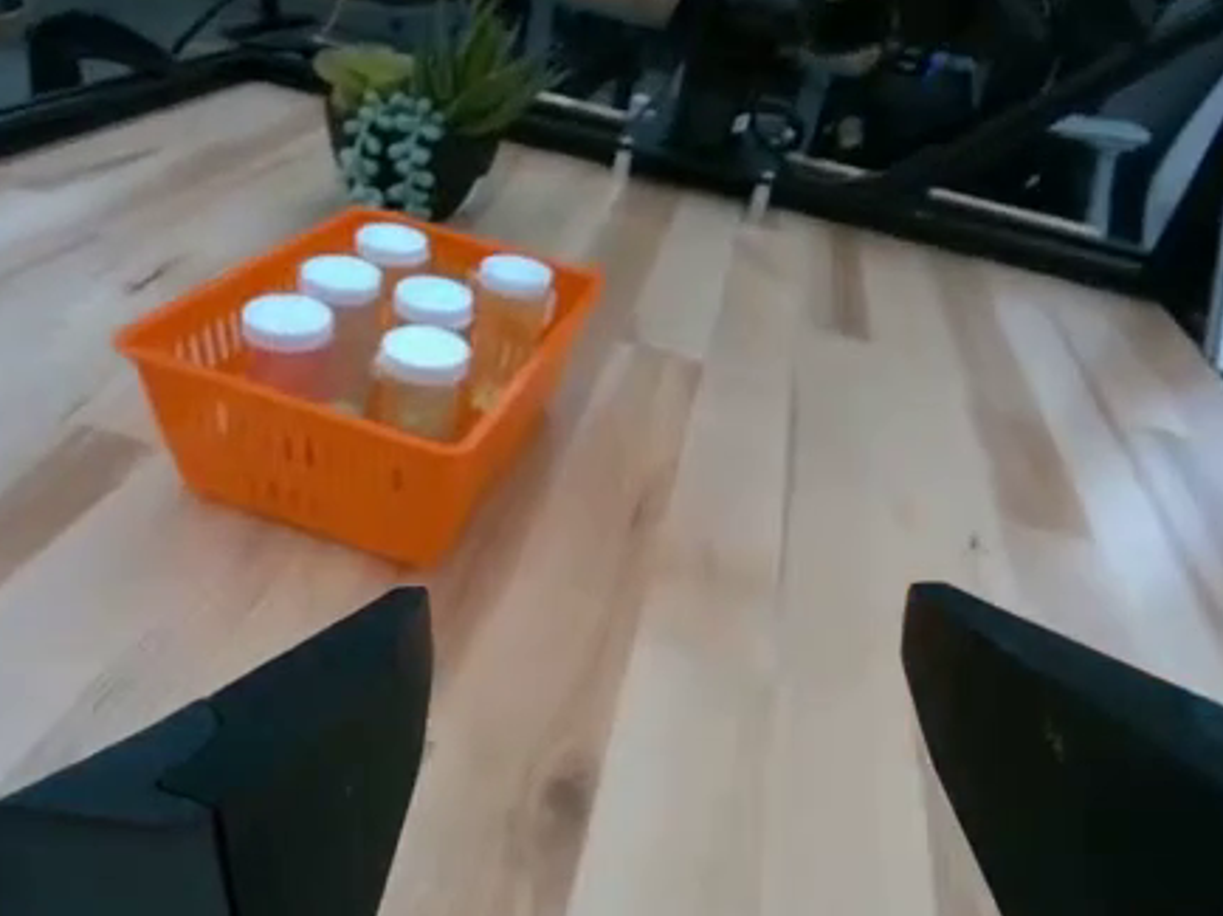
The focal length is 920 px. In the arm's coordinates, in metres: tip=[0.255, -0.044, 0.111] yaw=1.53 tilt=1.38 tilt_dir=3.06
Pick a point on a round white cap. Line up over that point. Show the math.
Round white cap: pixel (342, 277)
Spot straight below the gripper: below the image
Error right in the image ≈ -0.087 m
Error up in the image ≈ 0.211 m
Image right, in the arm's axes = (cos(yaw), sin(yaw)) = (cos(1.53), sin(1.53)) = (0.041, 0.999)
Image up, in the arm's axes = (-sin(yaw), cos(yaw)) = (-0.999, 0.041)
Move = error right × image right + error up × image up = -0.087 × (0.041, 0.999) + 0.211 × (-0.999, 0.041) = (-0.214, -0.078) m
New position = tip + move = (0.255, -0.044) + (-0.214, -0.078) = (0.041, -0.122) m
Length of the move = √((-0.214)² + (-0.078)²) = 0.228 m
Already lined up (within 0.02 m)? 0.228 ≥ 0.02, so no
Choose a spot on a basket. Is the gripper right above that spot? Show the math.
Basket: pixel (317, 469)
Spot straight below the gripper: below the image
Error right in the image ≈ -0.075 m
Error up in the image ≈ 0.144 m
Image right, in the arm's axes = (cos(yaw), sin(yaw)) = (cos(1.53), sin(1.53)) = (0.041, 0.999)
Image up, in the arm's axes = (-sin(yaw), cos(yaw)) = (-0.999, 0.041)
Move = error right × image right + error up × image up = -0.075 × (0.041, 0.999) + 0.144 × (-0.999, 0.041) = (-0.147, -0.069) m
New position = tip + move = (0.255, -0.044) + (-0.147, -0.069) = (0.108, -0.113) m
Length of the move = √((-0.147)² + (-0.069)²) = 0.162 m
Lined up (within 0.02 m)? 0.162 ≥ 0.02, so no
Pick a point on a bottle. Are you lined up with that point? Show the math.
Bottle: pixel (424, 359)
Spot straight below the gripper: below the image
Error right in the image ≈ -0.052 m
Error up in the image ≈ 0.165 m
Image right, in the arm's axes = (cos(yaw), sin(yaw)) = (cos(1.53), sin(1.53)) = (0.041, 0.999)
Image up, in the arm's axes = (-sin(yaw), cos(yaw)) = (-0.999, 0.041)
Move = error right × image right + error up × image up = -0.052 × (0.041, 0.999) + 0.165 × (-0.999, 0.041) = (-0.167, -0.045) m
New position = tip + move = (0.255, -0.044) + (-0.167, -0.045) = (0.088, -0.089) m
Length of the move = √((-0.167)² + (-0.045)²) = 0.173 m
Lined up (within 0.02 m)? 0.173 ≥ 0.02, so no
